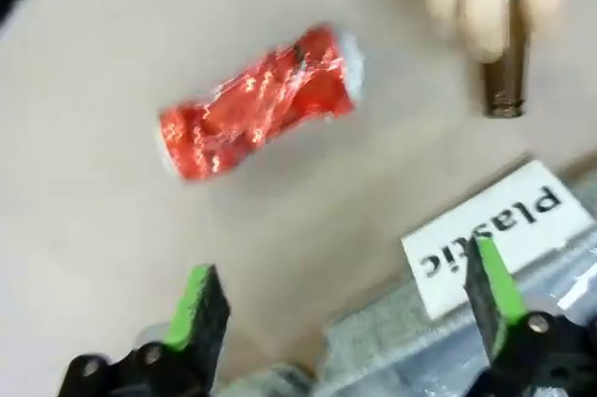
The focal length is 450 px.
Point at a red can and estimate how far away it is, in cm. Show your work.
Pixel: (260, 105)
Edges: (164, 150), (361, 55)
Size in the image = sqrt((361 - 164)**2 + (150 - 55)**2) = 219 px
Actual size ~ 13.0 cm
Depth = focal length * actual size / size in the image = 450 * 13.0 / 219 = 26.7 cm
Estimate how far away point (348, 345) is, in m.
0.270
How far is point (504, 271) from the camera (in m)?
0.118
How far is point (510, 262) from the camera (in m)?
0.232
